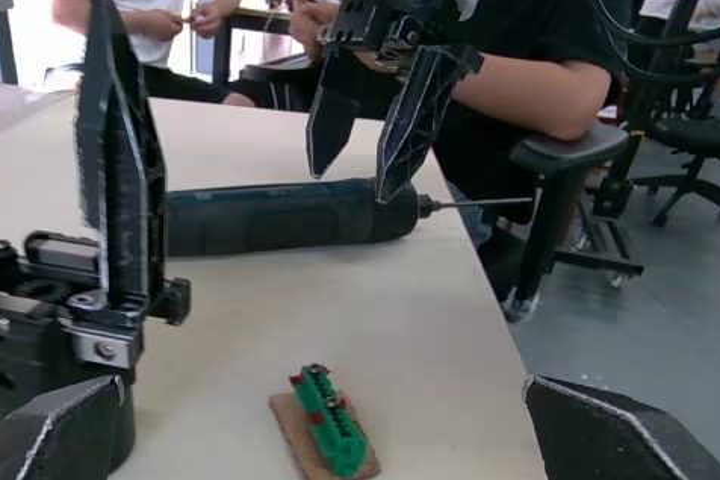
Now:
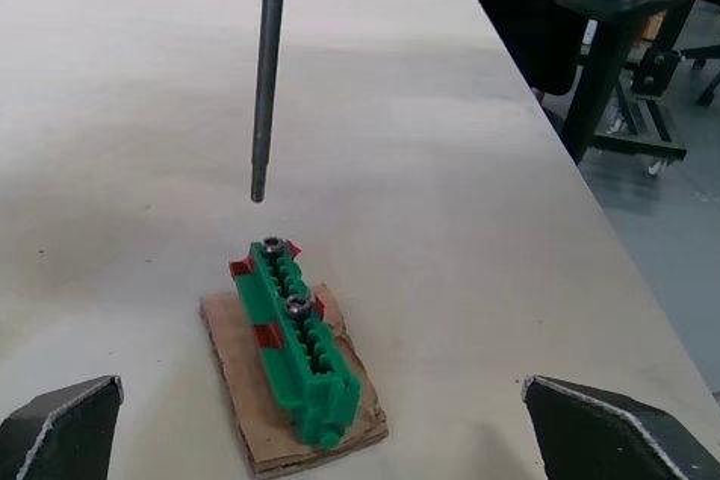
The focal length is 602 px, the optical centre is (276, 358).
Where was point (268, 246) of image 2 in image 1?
[312, 368]
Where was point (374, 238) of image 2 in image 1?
[370, 360]
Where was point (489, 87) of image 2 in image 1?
[447, 251]
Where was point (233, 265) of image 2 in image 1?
[291, 378]
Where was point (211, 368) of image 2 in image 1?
[279, 436]
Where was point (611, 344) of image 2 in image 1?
[510, 426]
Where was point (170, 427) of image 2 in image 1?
[261, 467]
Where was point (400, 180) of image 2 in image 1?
[386, 322]
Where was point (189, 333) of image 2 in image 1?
[265, 417]
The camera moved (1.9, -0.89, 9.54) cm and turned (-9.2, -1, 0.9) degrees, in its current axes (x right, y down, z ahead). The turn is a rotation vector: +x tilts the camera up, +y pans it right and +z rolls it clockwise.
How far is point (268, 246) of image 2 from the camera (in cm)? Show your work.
Same point in image 1: (312, 368)
Lens distortion: small
Corrected for the turn = (312, 368) rotated by (9.2, 1, -0.9) degrees = (322, 270)
Shift in x = 322 − 268 = 54 px
Pixels from centre = 322 − 276 = 46 px
Depth = (focal length × move right − pixels from centre × move ahead) ÷ shift = (602 × 1.9 − 46 × 9.54) ÷ 54 = (1143.8 − 438.84) ÷ 54 = 704.96 ÷ 54 = 13.1 cm
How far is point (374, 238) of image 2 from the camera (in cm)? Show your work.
Same point in image 1: (370, 360)
Lens distortion: small
Corrected for the turn = (370, 360) rotated by (9.2, 1, -0.9) degrees = (381, 261)
Shift in y = 261 − 238 = 23 px
Pixels from centre = 261 − 358 = -97 px
Depth = (focal length × move down − pixels from centre × move ahead) ÷ shift = (602 × (-0.89) − (-97) × 9.54) ÷ 23 = (-535.78 − (-925.38)) ÷ 23 = 389.6 ÷ 23 = 16.9 cm
